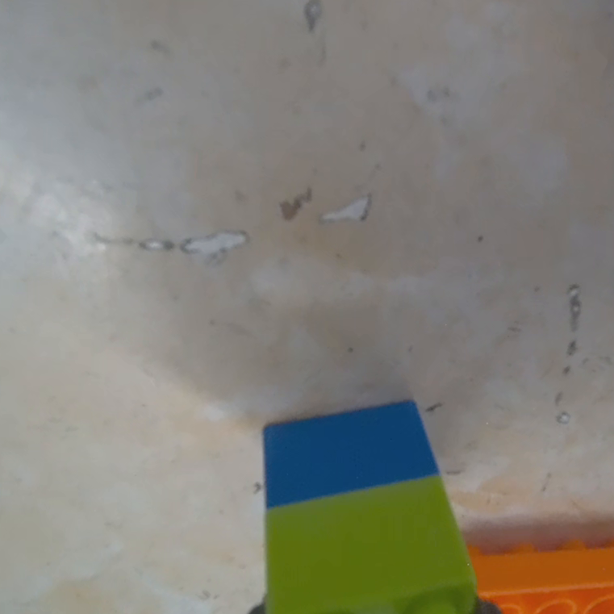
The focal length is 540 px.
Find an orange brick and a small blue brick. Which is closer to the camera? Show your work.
Orange brick: pixel (578, 600), depth ≈ 13.4 cm
Small blue brick: pixel (364, 449), depth ≈ 9.2 cm
Depths: 9.2 < 13.4
Closer to the camera: small blue brick
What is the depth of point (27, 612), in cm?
11.0
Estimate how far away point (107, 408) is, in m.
0.085
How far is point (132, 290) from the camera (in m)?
0.075
